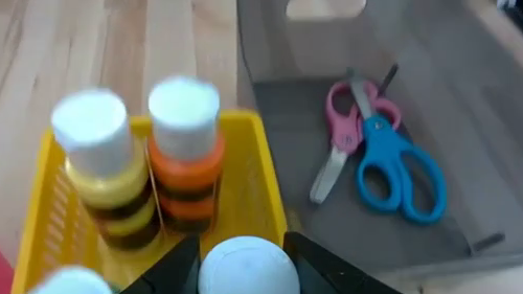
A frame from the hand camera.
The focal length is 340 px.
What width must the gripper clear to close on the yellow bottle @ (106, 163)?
31 mm

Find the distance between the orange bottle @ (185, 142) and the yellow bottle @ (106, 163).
31 mm

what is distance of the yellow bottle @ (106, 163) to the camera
126 mm

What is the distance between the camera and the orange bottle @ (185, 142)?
126 mm

